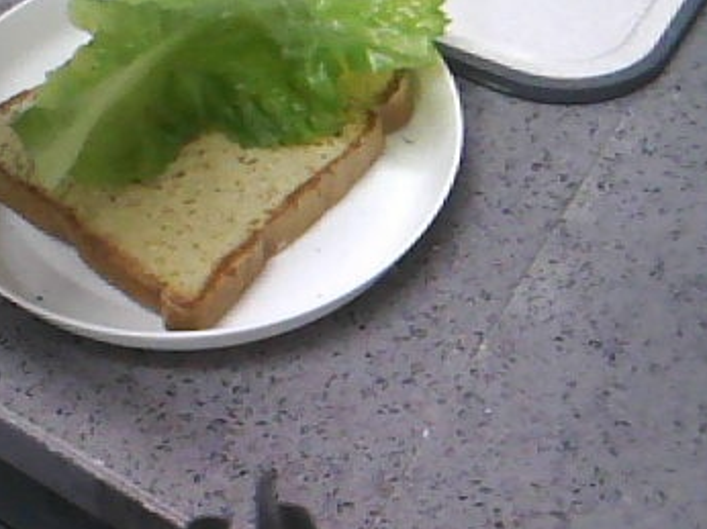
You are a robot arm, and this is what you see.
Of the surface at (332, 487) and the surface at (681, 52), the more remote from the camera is the surface at (681, 52).
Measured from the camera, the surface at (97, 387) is 29.7 centimetres away.
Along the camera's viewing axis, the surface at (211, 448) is 28.7 centimetres out.
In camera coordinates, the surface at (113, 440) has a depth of 28.6 centimetres.
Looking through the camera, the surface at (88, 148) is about 30.5 centimetres away.
